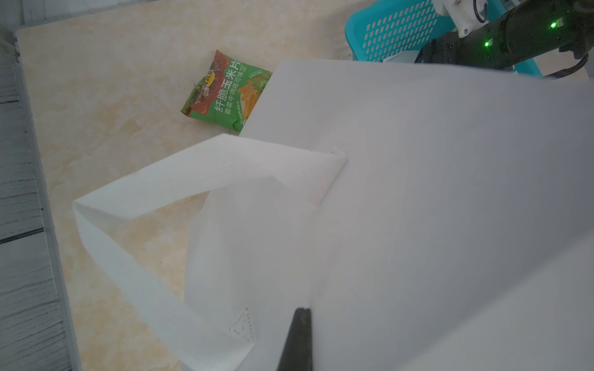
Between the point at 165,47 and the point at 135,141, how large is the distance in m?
0.18

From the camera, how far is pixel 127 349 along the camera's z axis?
0.33 metres

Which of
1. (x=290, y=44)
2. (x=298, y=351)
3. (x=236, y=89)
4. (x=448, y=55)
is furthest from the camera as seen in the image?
(x=290, y=44)

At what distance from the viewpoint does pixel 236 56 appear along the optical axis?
0.41m

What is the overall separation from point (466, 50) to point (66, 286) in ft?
2.22

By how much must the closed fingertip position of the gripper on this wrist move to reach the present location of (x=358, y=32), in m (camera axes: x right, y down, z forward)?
(0.083, -0.288, 0.226)

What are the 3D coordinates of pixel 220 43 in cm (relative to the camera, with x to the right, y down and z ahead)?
(-16.5, -28.3, 40.8)

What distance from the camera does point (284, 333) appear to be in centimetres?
7.4

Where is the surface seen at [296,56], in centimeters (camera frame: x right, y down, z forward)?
(-1.5, -26.3, 41.6)

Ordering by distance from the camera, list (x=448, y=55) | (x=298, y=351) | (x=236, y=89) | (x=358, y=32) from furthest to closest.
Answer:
1. (x=236, y=89)
2. (x=358, y=32)
3. (x=448, y=55)
4. (x=298, y=351)

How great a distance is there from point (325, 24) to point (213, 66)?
0.799 ft

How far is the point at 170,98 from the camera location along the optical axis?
386 mm

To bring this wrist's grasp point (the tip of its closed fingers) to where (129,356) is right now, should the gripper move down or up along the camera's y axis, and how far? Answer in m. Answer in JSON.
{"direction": "down", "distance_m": 0.187}

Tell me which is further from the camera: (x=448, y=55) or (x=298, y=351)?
(x=448, y=55)

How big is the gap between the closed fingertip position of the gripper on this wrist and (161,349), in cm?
38.0

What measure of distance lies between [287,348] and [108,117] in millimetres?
496

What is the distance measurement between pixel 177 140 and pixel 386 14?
40.0cm

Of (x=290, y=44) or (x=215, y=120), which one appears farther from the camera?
(x=290, y=44)

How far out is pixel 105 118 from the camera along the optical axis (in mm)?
373

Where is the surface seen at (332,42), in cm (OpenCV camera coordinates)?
(5.7, -29.6, 42.4)

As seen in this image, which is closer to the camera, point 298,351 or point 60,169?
point 298,351

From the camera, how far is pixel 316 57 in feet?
1.37

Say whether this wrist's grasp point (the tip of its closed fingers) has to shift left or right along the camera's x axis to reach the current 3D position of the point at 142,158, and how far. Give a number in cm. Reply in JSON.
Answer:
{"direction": "left", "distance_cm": 28.7}

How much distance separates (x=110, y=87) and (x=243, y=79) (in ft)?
0.82

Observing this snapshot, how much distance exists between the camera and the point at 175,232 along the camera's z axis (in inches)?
14.08

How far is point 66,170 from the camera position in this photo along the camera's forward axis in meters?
0.36

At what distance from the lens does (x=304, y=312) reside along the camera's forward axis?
86mm
